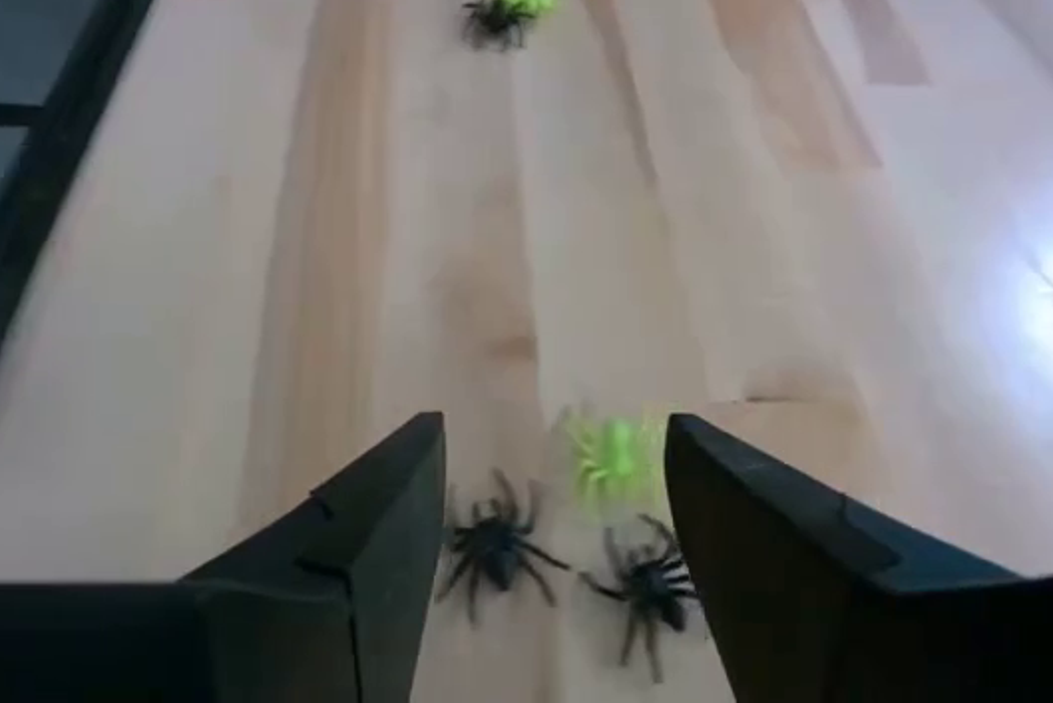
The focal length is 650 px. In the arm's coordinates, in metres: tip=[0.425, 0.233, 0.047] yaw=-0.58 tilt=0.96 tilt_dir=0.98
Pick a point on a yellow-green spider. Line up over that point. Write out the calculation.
Yellow-green spider: pixel (614, 451)
Spot straight below the gripper: (551, 541)
Error right in the picture ≈ 0.016 m
Error up in the picture ≈ 0.021 m
Picture right, in the arm's axes = (cos(yaw), sin(yaw)) = (cos(-0.58), sin(-0.58)) = (0.836, -0.548)
Picture up, in the arm's axes = (-sin(yaw), cos(yaw)) = (0.548, 0.836)
Move = error right × picture right + error up × picture up = 0.016 × (0.836, -0.548) + 0.021 × (0.548, 0.836) = (0.025, 0.009) m
Target = tip + move = (0.425, 0.233) + (0.025, 0.009) = (0.450, 0.242) m
Distance to move = √(0.025² + 0.009²) = 0.027 m
Lined up before the move (within 0.02 m)? 0.027 ≥ 0.02, so no
